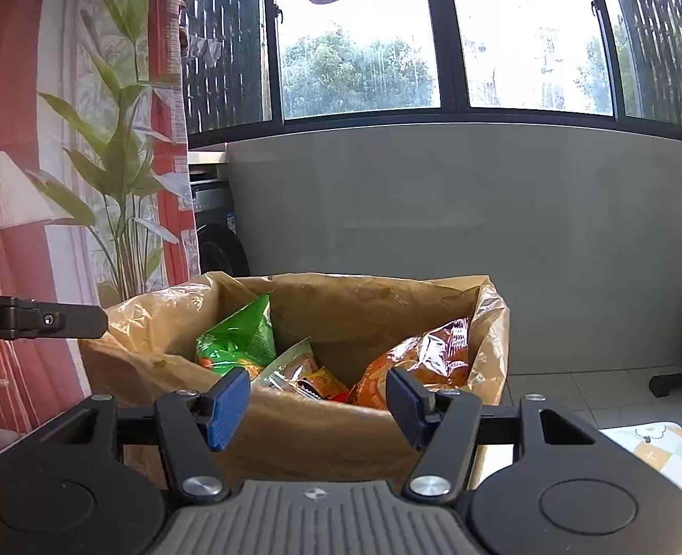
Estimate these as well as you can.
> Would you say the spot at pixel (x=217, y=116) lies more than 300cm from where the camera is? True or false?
false
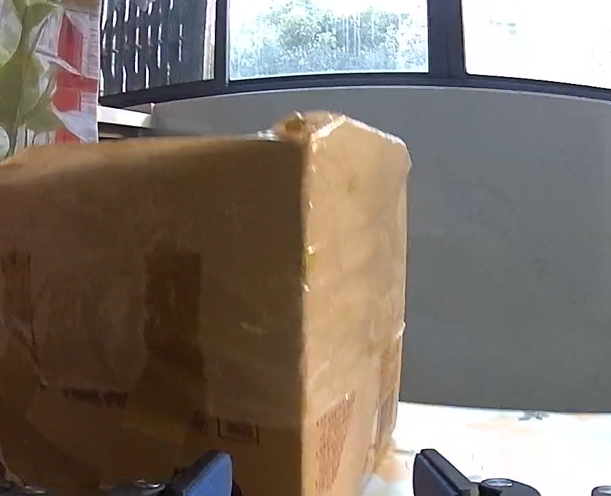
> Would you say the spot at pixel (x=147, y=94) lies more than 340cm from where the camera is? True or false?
false
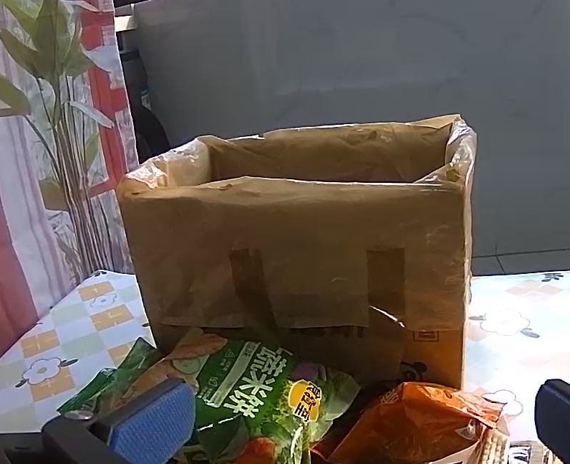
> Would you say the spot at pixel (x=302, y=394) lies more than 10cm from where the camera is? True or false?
true
